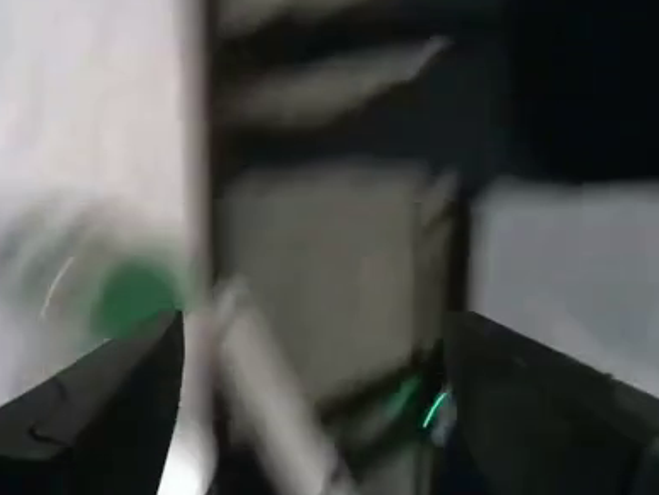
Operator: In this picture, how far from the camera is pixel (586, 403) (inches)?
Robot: 2.8 inches
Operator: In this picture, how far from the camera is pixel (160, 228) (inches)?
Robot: 13.0 inches
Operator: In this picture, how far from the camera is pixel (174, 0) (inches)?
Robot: 12.7 inches
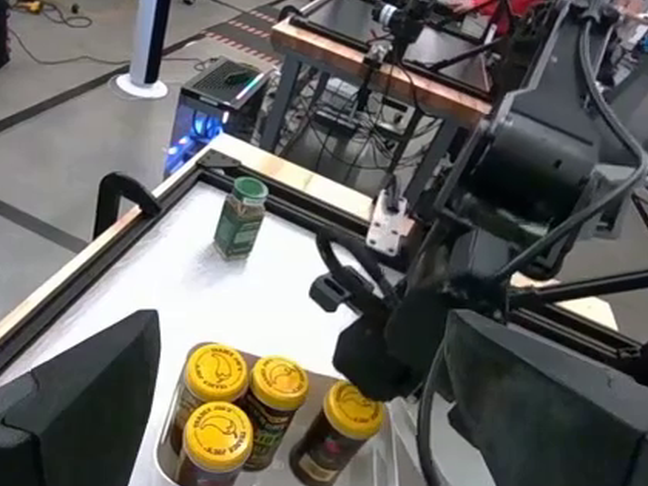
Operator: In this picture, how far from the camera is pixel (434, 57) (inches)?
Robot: 76.0 inches
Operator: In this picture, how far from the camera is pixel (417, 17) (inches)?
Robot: 64.9 inches
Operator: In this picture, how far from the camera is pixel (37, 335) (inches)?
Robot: 18.6 inches
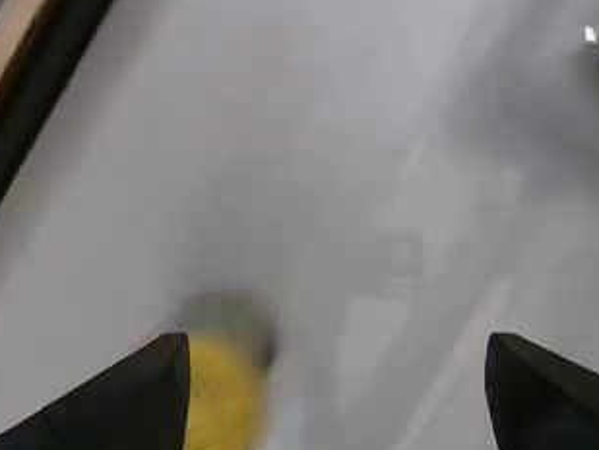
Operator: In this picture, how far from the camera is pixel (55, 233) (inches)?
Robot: 11.4 inches
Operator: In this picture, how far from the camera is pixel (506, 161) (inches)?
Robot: 11.2 inches
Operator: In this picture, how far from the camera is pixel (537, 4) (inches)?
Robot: 11.1 inches
